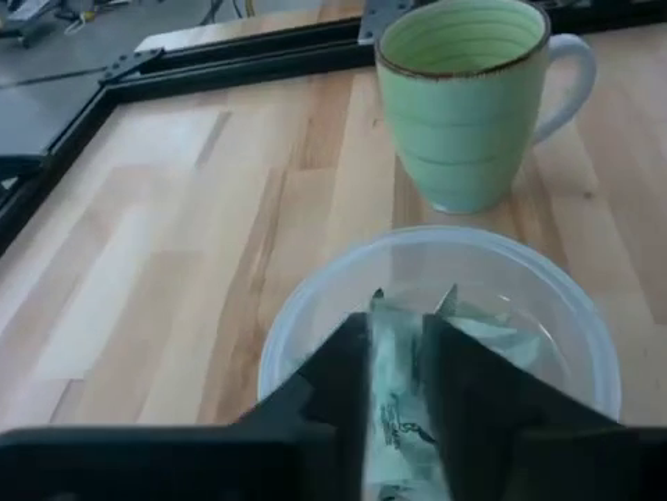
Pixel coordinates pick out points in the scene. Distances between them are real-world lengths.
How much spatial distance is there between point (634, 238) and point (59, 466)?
281 millimetres

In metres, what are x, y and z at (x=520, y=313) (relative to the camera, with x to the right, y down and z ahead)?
(0.069, 0.023, 0.162)

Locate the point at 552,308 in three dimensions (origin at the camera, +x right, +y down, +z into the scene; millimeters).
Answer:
(73, 19, 146)

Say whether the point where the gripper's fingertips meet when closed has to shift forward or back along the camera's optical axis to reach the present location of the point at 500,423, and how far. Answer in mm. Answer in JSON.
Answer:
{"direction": "back", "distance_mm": 50}

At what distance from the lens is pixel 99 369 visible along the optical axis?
0.271 m

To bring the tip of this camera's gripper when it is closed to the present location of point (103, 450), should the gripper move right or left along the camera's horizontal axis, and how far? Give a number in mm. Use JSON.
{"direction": "left", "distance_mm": 33}

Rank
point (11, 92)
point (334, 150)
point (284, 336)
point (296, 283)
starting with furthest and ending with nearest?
1. point (11, 92)
2. point (334, 150)
3. point (296, 283)
4. point (284, 336)

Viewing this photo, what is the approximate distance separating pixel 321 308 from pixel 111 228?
0.853 ft

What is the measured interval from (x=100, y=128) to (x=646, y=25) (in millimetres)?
530

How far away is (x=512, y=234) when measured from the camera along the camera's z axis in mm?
265

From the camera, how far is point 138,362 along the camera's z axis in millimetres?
267

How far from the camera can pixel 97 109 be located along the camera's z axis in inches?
19.26

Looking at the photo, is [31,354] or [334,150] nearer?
[31,354]

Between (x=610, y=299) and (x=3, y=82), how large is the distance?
356.5 cm

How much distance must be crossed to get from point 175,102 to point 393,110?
327mm

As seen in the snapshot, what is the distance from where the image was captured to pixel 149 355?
269mm

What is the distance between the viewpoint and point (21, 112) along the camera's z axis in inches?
100.54

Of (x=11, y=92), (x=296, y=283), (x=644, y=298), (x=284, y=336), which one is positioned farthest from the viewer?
(x=11, y=92)

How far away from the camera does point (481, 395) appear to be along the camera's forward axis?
6.5 cm

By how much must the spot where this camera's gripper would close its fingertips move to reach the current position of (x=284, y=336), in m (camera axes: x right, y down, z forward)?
(-0.032, 0.008, 0.046)

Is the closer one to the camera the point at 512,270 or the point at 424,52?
the point at 512,270

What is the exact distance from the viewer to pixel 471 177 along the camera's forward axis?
25.2 centimetres

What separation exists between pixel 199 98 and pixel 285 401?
0.471 metres

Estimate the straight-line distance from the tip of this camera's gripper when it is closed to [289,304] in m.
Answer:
0.063

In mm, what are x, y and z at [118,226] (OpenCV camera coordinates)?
(-169, -19, 361)

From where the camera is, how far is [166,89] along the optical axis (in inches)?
19.45

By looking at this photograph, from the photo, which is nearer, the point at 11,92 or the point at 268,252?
the point at 268,252
